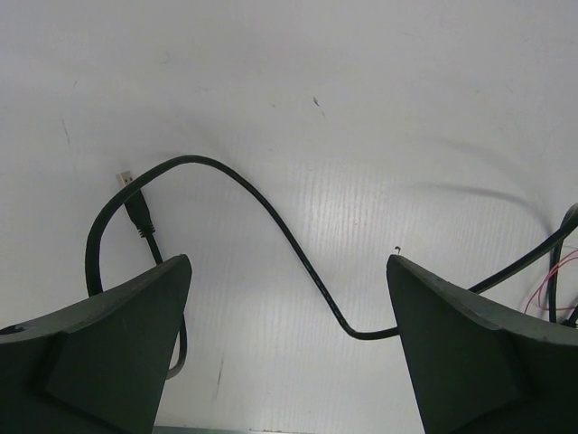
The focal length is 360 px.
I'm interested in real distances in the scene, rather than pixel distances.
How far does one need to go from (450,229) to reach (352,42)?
0.169 meters

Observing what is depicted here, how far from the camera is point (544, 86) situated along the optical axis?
293 millimetres

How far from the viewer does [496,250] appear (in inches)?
11.85

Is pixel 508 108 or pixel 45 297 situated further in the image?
pixel 508 108

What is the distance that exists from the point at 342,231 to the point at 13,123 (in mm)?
252

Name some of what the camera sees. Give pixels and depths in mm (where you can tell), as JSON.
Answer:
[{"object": "plug", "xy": [135, 206], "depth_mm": 258}, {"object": "black cable", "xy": [271, 212]}]

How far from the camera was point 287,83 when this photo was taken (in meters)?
0.268

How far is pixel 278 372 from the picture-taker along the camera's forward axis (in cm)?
28.8

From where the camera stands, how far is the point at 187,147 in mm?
264

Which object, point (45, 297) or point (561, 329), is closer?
point (561, 329)

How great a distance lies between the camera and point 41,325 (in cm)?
7.8

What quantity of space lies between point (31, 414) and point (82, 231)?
22.5cm

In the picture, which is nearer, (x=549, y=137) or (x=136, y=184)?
(x=136, y=184)

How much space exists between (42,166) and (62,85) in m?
0.060

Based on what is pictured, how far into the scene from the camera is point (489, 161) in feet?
0.961

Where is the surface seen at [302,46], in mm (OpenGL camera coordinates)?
(9, 133, -267)

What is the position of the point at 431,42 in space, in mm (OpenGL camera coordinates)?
(111, 142, -279)

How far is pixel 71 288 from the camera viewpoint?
26.3 cm
